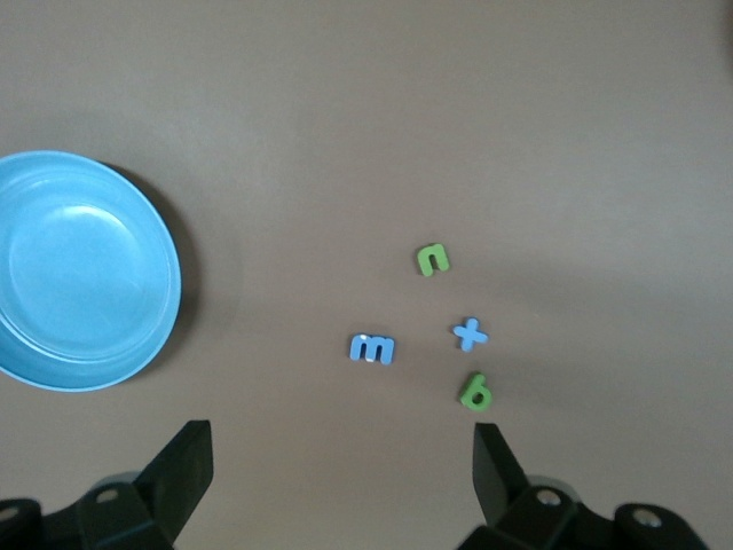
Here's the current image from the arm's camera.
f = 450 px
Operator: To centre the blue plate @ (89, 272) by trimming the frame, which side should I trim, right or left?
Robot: right
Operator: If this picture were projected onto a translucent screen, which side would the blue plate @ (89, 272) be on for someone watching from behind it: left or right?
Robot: right
